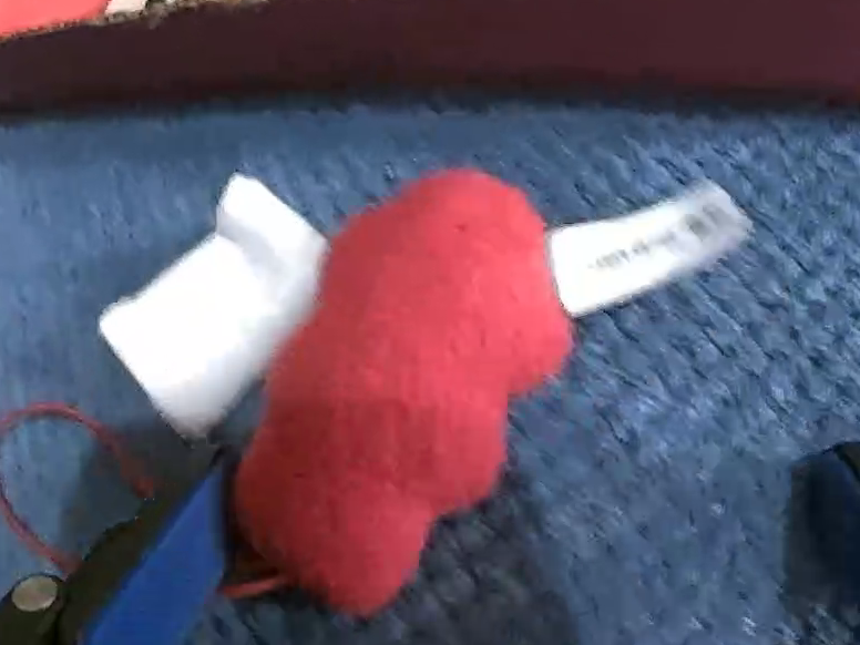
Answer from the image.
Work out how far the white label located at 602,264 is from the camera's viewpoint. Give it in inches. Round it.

Depth: 5 in.

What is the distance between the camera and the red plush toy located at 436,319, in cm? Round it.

Around 10 cm.

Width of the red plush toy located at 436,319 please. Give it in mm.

37 mm or so.

